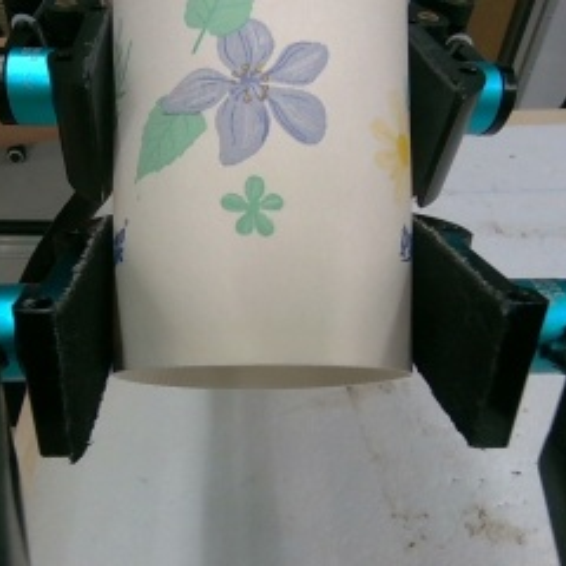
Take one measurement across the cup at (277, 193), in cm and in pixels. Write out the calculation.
True span: about 5.0 cm
Edges: (114, 193), (409, 193)
Span in the image = 409 - 114 = 295 px
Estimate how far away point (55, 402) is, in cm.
7.3
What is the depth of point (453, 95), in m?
0.093
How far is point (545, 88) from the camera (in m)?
1.777
